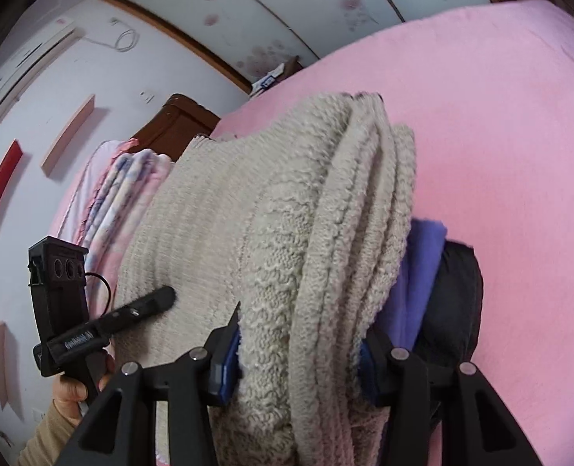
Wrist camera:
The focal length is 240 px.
<question>Give me the depth of the surface at x=487, y=354.</question>
<answer>0.167 metres.</answer>
<question>What is the range offset of the surface at x=371, y=52 behind the surface at x=292, y=450?</question>
<answer>0.569 metres.</answer>
<question>farther from camera: the surface at x=136, y=105 or the surface at x=431, y=102?</question>
<answer>The surface at x=136, y=105.</answer>
<question>Please give distance of the surface at x=371, y=52 from the surface at x=431, y=102.</question>
<answer>0.457 metres.</answer>
<question>Which one is deeper in the image, the surface at x=390, y=83 or the surface at x=352, y=137?</question>
<answer>The surface at x=390, y=83.</answer>
